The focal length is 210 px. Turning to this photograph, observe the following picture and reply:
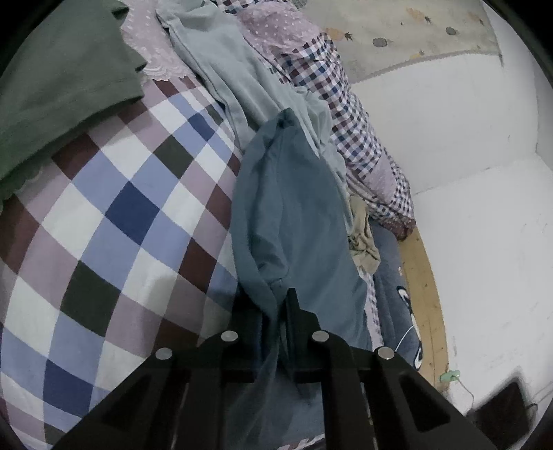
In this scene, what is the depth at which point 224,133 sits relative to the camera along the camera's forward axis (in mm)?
180

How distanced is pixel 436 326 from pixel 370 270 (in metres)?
0.726

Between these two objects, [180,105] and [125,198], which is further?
[180,105]

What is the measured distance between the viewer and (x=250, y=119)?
222 mm

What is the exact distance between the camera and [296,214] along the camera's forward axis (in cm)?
23.3

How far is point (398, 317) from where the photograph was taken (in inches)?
31.52

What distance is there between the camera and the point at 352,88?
37.37 inches

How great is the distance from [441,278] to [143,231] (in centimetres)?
152.1

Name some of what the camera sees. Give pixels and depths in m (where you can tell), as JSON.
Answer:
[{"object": "teal garment", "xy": [294, 215], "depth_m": 0.228}, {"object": "paler grey-green garment", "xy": [221, 69], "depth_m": 0.183}, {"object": "dark green garment", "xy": [65, 76]}, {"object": "checked bedsheet", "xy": [114, 215], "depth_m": 0.079}]

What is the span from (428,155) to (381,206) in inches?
29.50

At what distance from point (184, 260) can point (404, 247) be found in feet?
4.977

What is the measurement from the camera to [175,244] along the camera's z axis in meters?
0.106

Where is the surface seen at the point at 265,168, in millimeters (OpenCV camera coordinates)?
(-6, -70, 201)

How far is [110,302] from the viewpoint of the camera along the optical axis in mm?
70

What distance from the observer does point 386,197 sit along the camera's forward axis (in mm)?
989

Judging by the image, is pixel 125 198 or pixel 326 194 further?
pixel 326 194

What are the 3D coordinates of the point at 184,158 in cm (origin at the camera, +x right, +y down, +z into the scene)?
(-5.7, -5.3, 12.3)
